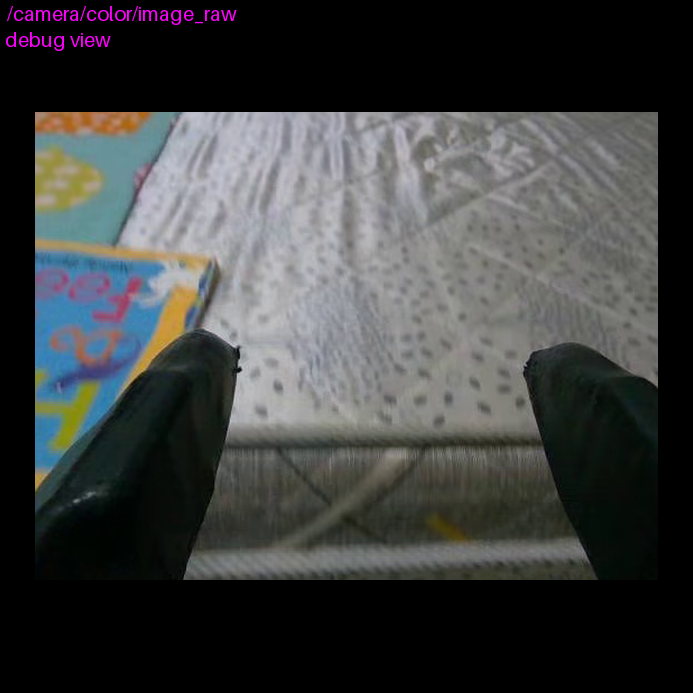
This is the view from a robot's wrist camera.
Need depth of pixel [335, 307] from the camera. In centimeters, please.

30.5cm.

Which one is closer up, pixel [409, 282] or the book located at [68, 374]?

The book located at [68, 374].

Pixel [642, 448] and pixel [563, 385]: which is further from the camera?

Pixel [563, 385].

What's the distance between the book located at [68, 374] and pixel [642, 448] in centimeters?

24.9cm.

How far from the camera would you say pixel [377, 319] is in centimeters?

29.9cm.

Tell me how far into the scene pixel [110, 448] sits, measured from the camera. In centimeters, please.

6.0cm.

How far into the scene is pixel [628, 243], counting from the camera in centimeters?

40.2cm.

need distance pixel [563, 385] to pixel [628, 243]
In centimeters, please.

39.0cm.

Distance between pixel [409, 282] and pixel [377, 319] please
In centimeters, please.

5.2cm.

